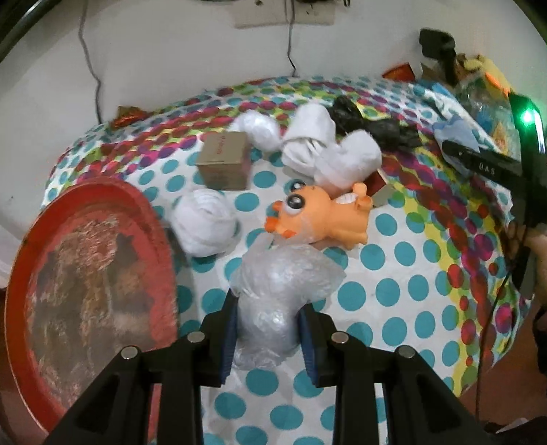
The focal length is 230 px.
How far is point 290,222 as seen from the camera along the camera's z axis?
16.1cm

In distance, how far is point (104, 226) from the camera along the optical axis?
8.38 inches

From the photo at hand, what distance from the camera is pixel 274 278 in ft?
0.332

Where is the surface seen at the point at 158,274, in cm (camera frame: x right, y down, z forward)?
(-10.5, 4.6, 18.2)

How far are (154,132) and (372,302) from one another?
0.366 metres

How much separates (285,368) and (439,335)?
140 mm

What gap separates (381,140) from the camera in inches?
9.52

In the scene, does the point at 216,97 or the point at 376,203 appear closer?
the point at 376,203

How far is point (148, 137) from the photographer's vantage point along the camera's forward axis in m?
0.293

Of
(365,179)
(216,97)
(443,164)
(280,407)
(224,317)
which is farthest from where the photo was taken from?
(216,97)

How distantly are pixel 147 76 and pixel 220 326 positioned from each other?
409 mm

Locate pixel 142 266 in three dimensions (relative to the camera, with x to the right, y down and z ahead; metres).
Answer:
(-0.125, 0.041, 0.186)

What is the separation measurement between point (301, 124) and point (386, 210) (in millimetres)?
120

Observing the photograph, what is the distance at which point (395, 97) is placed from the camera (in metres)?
0.328

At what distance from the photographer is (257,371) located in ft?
0.460

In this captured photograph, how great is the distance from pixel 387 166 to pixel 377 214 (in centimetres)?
7.6

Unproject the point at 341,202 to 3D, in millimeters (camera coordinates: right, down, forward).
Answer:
(51, -15, 163)

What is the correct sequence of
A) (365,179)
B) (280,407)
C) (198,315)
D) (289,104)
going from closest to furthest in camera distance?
(280,407) < (198,315) < (365,179) < (289,104)

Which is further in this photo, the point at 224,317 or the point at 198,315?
the point at 198,315

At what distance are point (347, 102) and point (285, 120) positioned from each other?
0.286 ft

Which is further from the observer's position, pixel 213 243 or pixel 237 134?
pixel 237 134

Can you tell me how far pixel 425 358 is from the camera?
13.2 centimetres

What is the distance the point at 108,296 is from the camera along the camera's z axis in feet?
0.560
